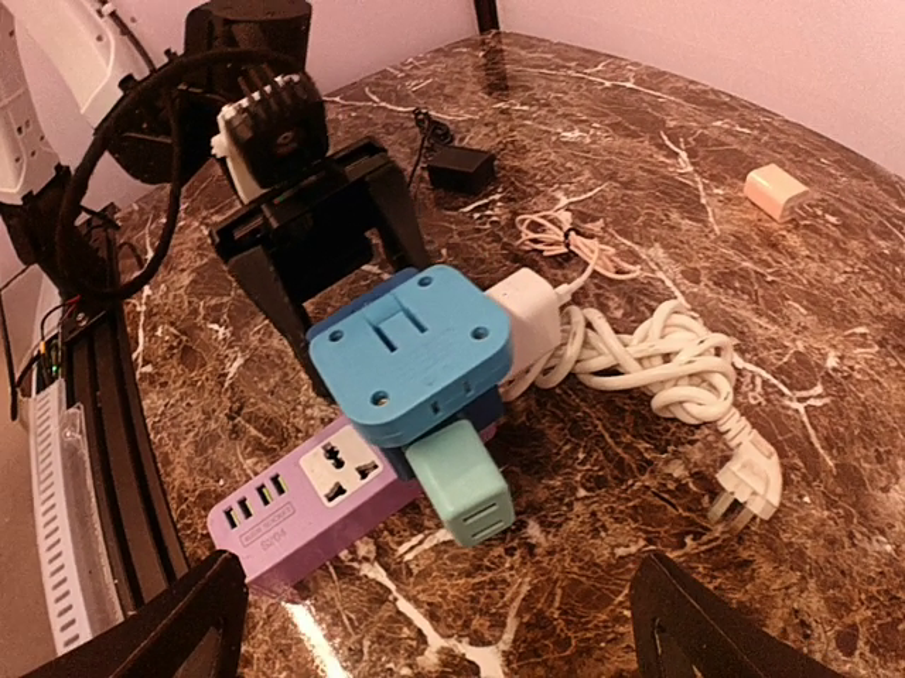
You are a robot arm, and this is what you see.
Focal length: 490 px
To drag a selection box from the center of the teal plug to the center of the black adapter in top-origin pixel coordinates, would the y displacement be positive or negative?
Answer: negative
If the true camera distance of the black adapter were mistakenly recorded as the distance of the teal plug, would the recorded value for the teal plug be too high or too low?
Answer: too high
